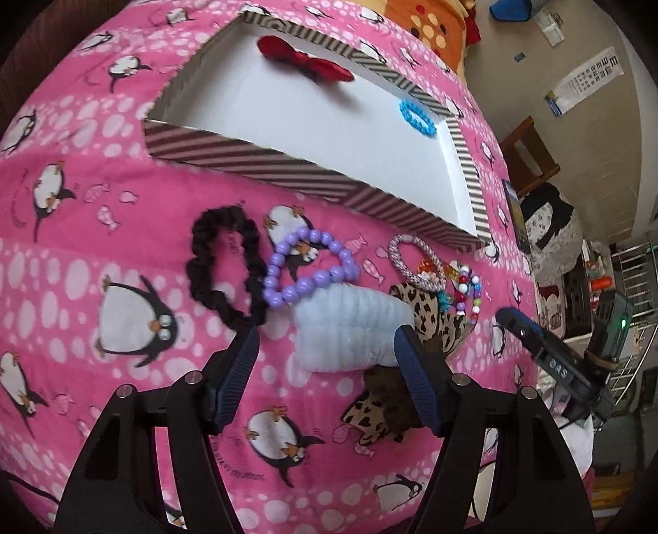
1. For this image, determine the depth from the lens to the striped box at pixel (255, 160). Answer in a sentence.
It's roughly 0.143 meters from the lens.
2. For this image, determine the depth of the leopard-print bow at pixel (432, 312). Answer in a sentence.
It's roughly 0.194 meters from the lens.
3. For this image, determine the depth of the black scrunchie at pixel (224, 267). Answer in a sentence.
It's roughly 0.144 meters from the lens.
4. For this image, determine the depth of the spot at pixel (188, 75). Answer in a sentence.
It's roughly 0.132 meters from the lens.
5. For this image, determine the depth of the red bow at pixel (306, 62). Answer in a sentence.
It's roughly 0.195 meters from the lens.
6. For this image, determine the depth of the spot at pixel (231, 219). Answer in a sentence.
It's roughly 0.145 meters from the lens.
